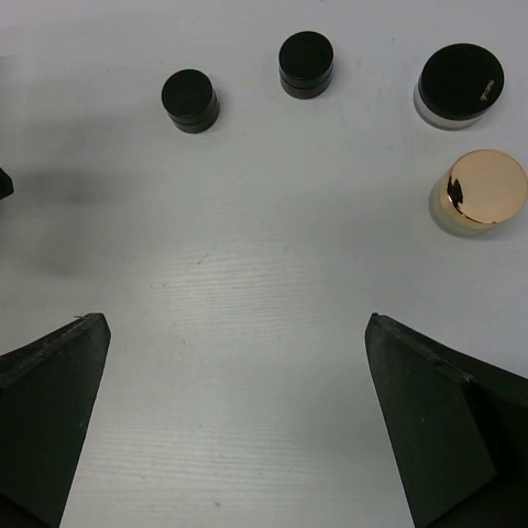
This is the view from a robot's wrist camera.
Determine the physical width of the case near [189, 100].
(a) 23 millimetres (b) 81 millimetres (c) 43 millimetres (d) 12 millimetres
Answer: c
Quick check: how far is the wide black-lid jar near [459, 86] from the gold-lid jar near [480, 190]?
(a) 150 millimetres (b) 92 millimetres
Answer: b
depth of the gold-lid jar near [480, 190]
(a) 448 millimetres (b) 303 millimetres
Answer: b
